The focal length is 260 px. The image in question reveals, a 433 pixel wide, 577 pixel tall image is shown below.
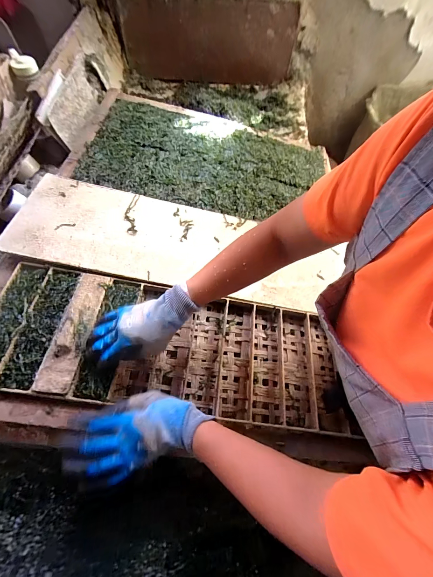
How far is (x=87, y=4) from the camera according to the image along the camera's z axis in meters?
1.063

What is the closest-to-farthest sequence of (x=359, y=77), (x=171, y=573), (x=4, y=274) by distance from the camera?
1. (x=171, y=573)
2. (x=4, y=274)
3. (x=359, y=77)

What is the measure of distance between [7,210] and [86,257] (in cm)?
33.0

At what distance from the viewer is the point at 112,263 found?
53.8 cm

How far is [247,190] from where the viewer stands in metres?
0.744

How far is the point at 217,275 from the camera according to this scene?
0.396 metres

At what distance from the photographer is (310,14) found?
1.126m

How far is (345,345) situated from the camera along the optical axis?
286mm

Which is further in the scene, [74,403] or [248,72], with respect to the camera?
[248,72]

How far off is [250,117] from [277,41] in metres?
0.412

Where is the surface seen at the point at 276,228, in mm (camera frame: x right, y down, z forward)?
(87, -88, 379)

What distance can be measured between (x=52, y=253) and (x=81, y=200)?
16.0 cm

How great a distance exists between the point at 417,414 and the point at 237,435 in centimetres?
23.2

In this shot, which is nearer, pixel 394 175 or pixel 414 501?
pixel 414 501

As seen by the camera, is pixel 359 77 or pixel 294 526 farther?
pixel 359 77

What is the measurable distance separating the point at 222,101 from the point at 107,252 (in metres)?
0.872

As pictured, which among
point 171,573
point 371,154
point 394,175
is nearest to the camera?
point 394,175

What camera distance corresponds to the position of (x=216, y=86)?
4.184 ft

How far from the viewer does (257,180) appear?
2.548ft

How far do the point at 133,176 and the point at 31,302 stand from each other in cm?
39.6

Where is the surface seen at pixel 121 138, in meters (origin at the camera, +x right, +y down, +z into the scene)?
(-0.271, -0.428, 0.742)

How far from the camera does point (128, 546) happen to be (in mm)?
431

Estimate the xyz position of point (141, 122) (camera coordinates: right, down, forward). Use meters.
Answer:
(-0.228, -0.506, 0.792)
